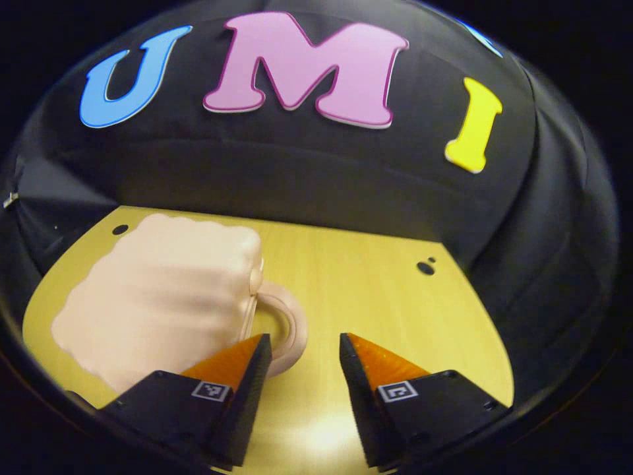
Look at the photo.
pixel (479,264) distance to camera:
54.8 centimeters.
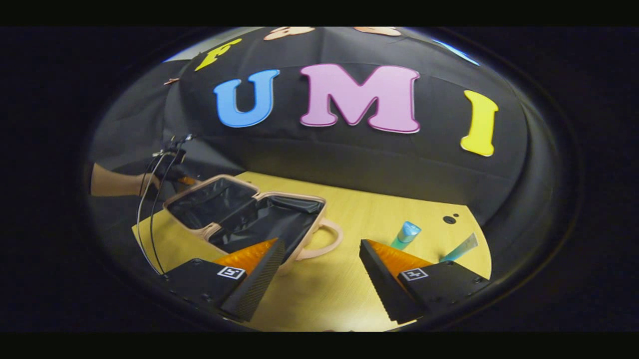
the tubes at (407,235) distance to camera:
25.2 centimeters.
